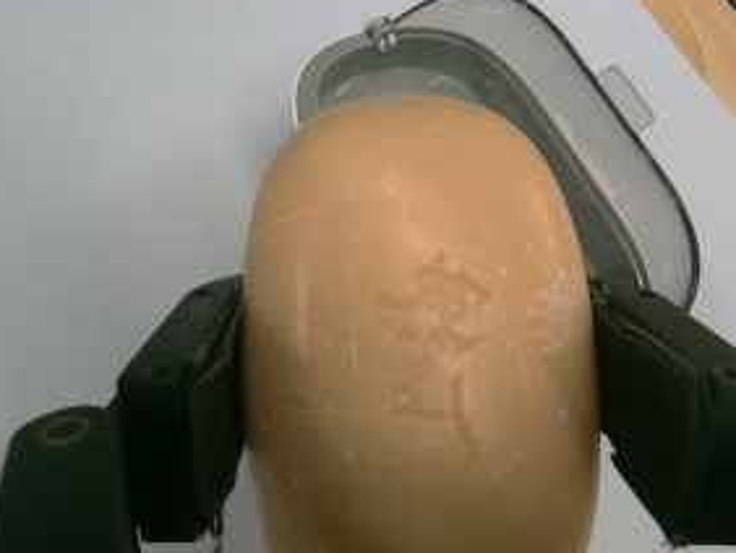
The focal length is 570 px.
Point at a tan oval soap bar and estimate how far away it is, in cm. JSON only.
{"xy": [421, 374], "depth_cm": 7.3}
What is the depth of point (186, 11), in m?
0.225
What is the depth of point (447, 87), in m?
0.192
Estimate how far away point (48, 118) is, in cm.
20.7
